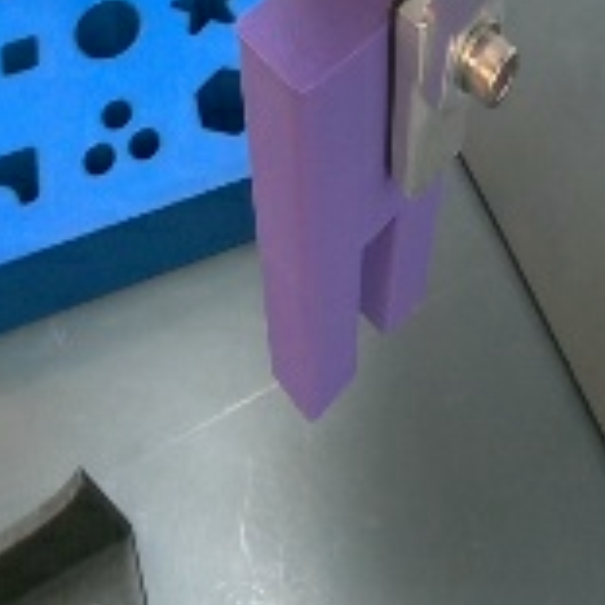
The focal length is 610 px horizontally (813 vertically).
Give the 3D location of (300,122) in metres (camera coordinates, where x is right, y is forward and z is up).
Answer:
(0.000, 0.120, 0.027)

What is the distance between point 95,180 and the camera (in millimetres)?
353

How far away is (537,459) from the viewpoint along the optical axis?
0.332m

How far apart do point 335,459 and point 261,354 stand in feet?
0.211

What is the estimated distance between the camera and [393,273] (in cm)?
17.8

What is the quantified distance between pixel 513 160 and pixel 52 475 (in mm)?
303

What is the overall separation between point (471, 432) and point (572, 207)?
4.54 inches

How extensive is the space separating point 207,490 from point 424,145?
0.788 ft

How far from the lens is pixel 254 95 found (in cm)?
12.8

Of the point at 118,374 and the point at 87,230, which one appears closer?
the point at 87,230

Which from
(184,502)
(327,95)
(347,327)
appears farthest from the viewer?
(184,502)

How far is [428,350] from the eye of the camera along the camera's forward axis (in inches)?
14.12

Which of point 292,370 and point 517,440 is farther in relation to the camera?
point 517,440

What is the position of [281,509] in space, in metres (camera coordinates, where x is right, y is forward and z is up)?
(-0.011, 0.331, -0.082)

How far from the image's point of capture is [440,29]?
0.113m

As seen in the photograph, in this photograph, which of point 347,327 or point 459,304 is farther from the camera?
point 459,304

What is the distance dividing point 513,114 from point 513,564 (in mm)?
201

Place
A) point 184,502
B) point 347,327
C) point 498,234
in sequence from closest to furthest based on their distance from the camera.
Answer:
point 347,327
point 184,502
point 498,234

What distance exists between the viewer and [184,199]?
34.6 centimetres

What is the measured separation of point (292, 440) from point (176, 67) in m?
0.189

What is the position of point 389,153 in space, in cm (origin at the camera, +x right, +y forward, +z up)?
(2.1, 14.4, 2.7)

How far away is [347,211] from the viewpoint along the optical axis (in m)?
0.144

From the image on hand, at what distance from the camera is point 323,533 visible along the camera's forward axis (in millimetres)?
325
